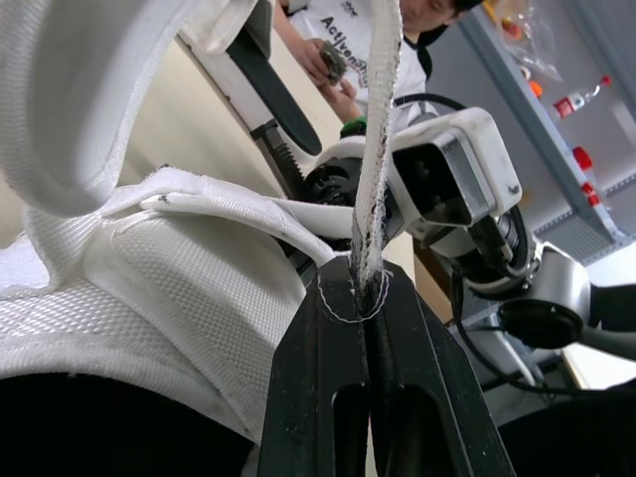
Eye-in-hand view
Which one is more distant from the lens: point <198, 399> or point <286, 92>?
point <286, 92>
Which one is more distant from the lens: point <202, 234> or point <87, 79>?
point <202, 234>
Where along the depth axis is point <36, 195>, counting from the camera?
2.5 in
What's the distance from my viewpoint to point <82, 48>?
2.4 in
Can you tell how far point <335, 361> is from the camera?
2.4 in
